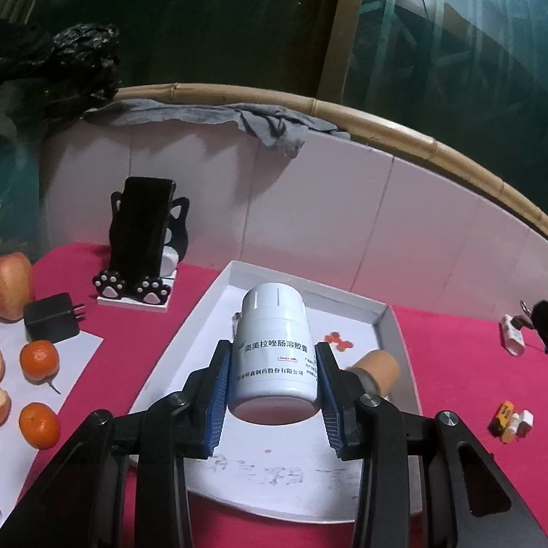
Question: How wide is the white cylindrical plastic medicine bottle, for grasping purposes?
(A) 32 mm
(B) 60 mm
(C) 111 mm
Answer: (A)

Question: Depth-wise, the shallow white cardboard tray or the tan cylinder: which comes first?
(A) the tan cylinder
(B) the shallow white cardboard tray
Answer: (A)

Question: How far are the shallow white cardboard tray @ (x=206, y=306) and the white cylindrical plastic medicine bottle @ (x=274, y=349) from each other?
(A) 239 mm
(B) 147 mm
(C) 90 mm
(D) 55 mm
Answer: (A)

Question: distance camera the white cylindrical plastic medicine bottle
(A) 284 mm
(B) 55 mm
(C) 165 mm
(D) 96 mm
Answer: (D)

